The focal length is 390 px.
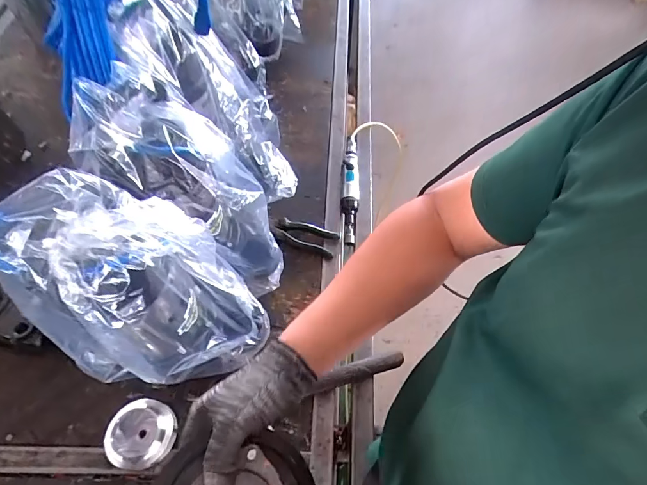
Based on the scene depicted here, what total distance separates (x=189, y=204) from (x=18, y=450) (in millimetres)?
483

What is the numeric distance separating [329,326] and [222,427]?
139mm

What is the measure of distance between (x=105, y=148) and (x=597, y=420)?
0.489 metres

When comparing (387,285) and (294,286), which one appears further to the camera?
(294,286)

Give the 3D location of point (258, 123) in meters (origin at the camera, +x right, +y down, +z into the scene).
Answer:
(-0.130, -0.240, 0.791)

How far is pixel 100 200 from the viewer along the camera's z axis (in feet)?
1.307

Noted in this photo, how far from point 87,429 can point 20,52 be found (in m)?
1.008

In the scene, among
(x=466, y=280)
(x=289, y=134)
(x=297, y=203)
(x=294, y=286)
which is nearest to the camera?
(x=466, y=280)

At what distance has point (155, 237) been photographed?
1.342 feet

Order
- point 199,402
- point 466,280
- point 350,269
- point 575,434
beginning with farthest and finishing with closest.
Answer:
point 466,280, point 350,269, point 199,402, point 575,434

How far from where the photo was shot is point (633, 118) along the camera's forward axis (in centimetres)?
22.0

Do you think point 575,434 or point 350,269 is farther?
point 350,269

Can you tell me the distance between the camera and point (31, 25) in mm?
1062

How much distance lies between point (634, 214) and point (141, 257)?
40.4cm

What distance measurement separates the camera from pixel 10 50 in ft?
3.541

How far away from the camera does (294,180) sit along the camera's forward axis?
76.3 centimetres

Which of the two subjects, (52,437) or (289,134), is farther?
(289,134)

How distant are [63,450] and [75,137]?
1.580 ft

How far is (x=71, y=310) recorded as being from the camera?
379 mm

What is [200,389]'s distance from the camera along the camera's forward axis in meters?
0.658

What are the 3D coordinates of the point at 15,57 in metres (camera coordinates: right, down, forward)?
(-0.807, -0.488, 1.072)

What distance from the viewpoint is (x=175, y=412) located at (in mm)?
638

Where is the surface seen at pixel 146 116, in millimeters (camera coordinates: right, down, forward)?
(-210, -151, 477)
